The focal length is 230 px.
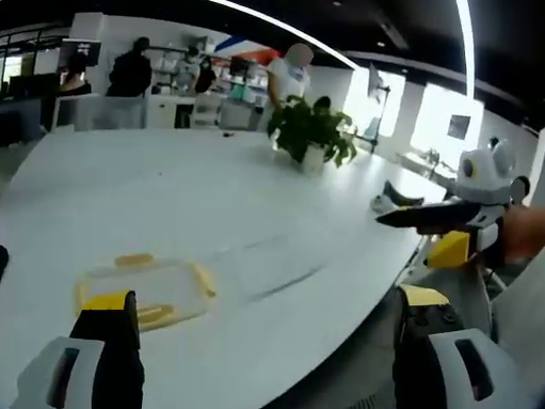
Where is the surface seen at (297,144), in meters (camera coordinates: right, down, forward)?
(0.097, -0.233, 0.863)

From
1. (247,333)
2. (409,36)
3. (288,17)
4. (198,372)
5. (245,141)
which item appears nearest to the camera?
(198,372)

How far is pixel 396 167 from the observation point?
66.74 inches

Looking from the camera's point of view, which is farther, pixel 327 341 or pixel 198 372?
pixel 327 341

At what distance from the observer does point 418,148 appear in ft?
14.535

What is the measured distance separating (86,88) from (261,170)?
1833mm

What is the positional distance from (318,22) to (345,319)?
5.310m

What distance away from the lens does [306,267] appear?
403 millimetres

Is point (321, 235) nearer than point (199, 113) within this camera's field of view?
Yes

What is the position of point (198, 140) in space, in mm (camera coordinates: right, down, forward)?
(-345, -296, 992)

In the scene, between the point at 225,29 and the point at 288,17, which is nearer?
the point at 288,17

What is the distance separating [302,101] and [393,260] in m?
0.726

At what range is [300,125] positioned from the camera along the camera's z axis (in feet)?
2.649

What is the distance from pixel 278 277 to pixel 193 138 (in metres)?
0.869

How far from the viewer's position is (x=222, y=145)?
988mm

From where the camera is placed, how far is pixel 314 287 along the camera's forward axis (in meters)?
0.360

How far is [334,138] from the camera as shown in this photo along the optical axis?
0.845m

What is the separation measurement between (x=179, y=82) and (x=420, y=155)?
4992 millimetres

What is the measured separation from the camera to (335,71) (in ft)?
17.684

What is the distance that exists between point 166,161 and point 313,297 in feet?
1.999

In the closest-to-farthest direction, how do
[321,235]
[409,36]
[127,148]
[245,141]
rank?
1. [321,235]
2. [127,148]
3. [245,141]
4. [409,36]

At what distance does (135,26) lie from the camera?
3.049 meters

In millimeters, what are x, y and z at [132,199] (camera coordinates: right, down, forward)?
(-317, -7, 445)
